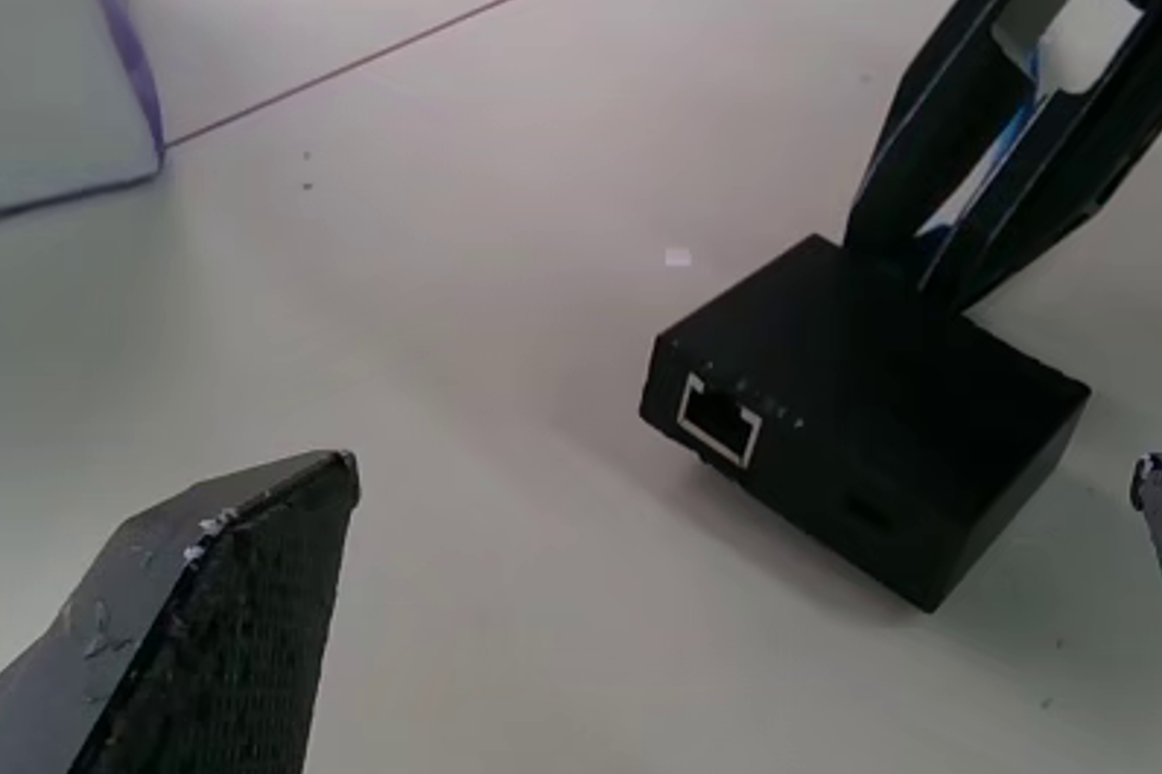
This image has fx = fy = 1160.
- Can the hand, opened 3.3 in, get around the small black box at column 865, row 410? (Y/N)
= Y
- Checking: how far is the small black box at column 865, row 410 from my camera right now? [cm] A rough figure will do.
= 17
